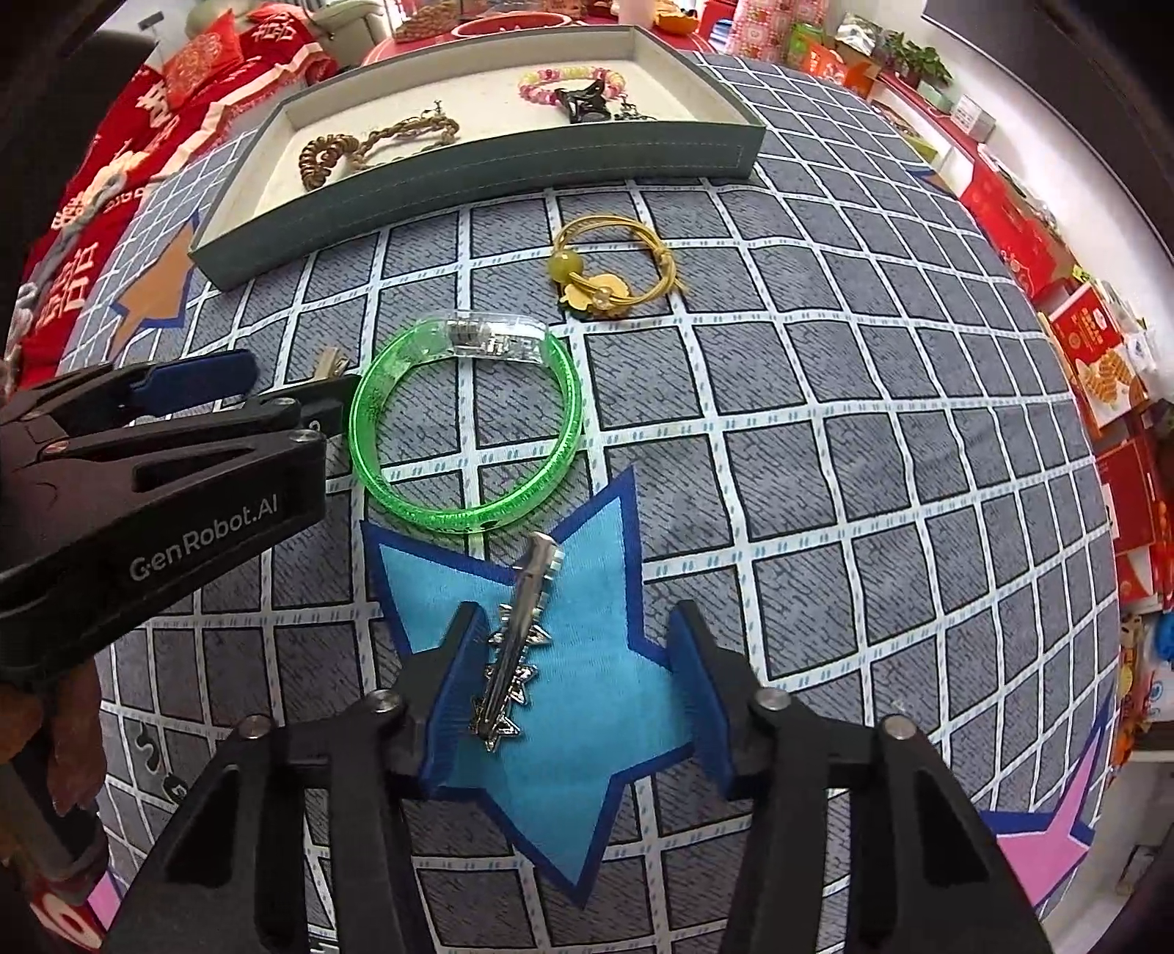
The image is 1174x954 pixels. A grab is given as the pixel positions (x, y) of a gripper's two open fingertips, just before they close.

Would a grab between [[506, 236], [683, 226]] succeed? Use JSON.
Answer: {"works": false, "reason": "slips"}

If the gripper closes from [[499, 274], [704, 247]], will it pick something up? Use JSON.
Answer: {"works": true}

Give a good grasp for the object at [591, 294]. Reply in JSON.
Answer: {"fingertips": [[569, 208], [654, 352]]}

